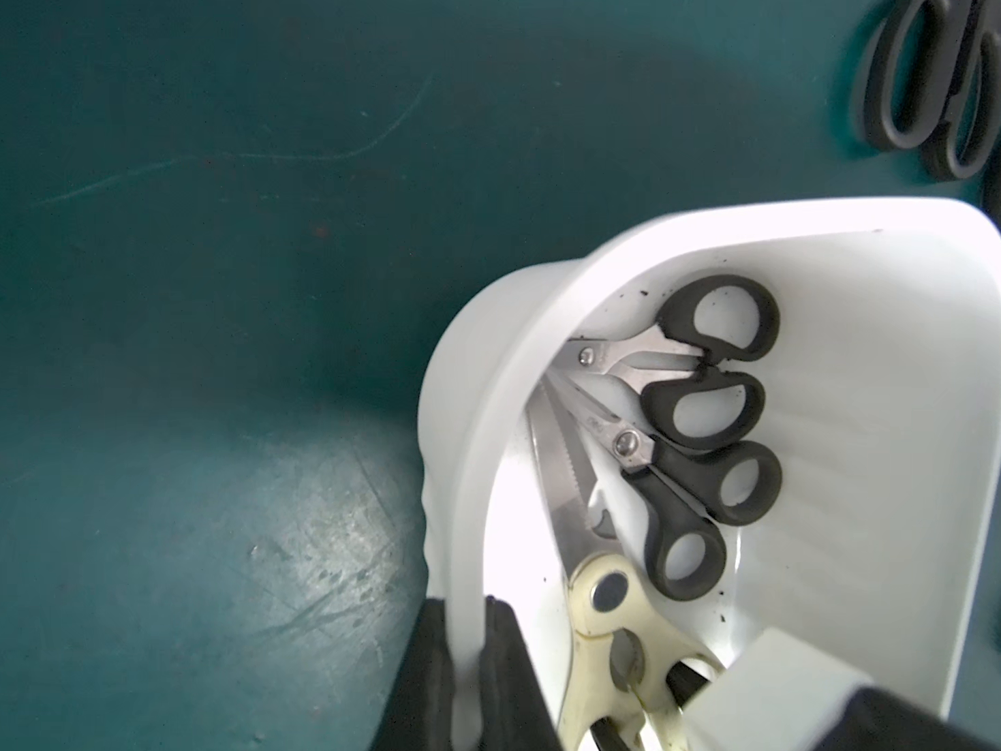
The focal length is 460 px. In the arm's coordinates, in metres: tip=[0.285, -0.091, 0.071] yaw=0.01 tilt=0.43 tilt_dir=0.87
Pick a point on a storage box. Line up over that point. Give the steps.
Storage box: pixel (925, 411)
Going straight down, the gripper lands at: (418, 503)
Error right in the image ≈ 0.142 m
Error up in the image ≈ 0.032 m
Image right, in the arm's axes = (cos(yaw), sin(yaw)) = (cos(0.01), sin(0.01)) = (1.000, 0.010)
Image up, in the arm's axes = (-sin(yaw), cos(yaw)) = (-0.010, 1.000)
Move = error right × image right + error up × image up = 0.142 × (1.000, 0.010) + 0.032 × (-0.010, 1.000) = (0.142, 0.033) m
Goal = tip + move = (0.285, -0.091) + (0.142, 0.033) = (0.427, -0.058) m
Length of the move = √(0.142² + 0.033²) = 0.146 m
Lined up before the move (within 0.02 m)? 0.146 ≥ 0.02, so no
